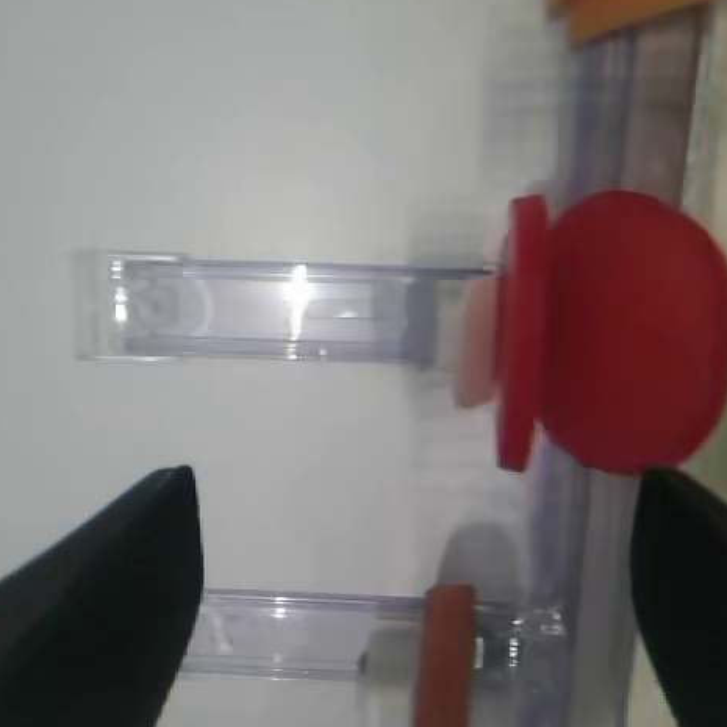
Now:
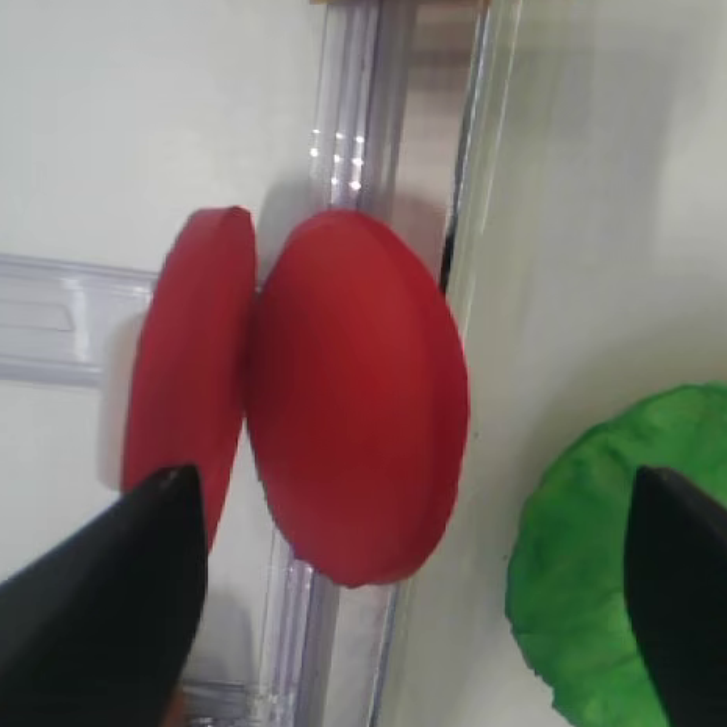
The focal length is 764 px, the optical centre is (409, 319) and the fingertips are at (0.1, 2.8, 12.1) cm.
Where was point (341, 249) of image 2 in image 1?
[621, 217]
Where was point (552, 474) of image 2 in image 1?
out of view
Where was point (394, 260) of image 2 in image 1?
[675, 221]
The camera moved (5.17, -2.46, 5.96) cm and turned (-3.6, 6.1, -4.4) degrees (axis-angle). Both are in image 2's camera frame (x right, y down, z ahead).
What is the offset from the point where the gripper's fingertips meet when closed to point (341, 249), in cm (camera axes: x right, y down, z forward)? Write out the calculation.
In image 1: (621, 217)
Lens distortion: small
Without the rotation = (621, 217) rotated by (3.6, -6.1, 4.4) degrees = (546, 184)
Disparity in x = 546 - 341 = 205 px
Pixels from centre = 546 - 409 = 137 px
Depth = (focal length * move right - pixels from centre * move ahead) / disparity = (764 * 5.17 - 137 * 5.96) / 205 = (3949.88 - 816.52) / 205 = 3133.36 / 205 = 15.3 cm
Right of the camera = (x - centre x) * depth / focal length = (341 - 409) * 15.3 / 764 = -1.4 cm
Down from the camera = (y - centre y) * depth / focal length = (249 - 319) * 15.3 / 764 = -1.4 cm
From the fingertips = (right, down, depth) - fingertips = (-1.4, -1.4, 15.3) - (0.1, 2.8, 12.1) = (-1.5, -4.2, 3.2) cm
Between the fingers? no
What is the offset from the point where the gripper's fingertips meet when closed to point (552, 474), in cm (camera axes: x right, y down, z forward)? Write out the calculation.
In image 1: out of view, so can't triangulate
Depth ~ 19.9 cm
Right of the camera = (x - centre x) * depth / focal length = (552 - 409) * 19.9 / 764 = 3.7 cm
Down from the camera = (y - centre y) * depth / focal length = (474 - 319) * 19.9 / 764 = 4.0 cm
From the fingertips = (right, down, depth) - fingertips = (3.7, 4.0, 19.9) - (0.1, 2.8, 12.1) = (3.6, 1.2, 7.8) cm
Between the fingers? no
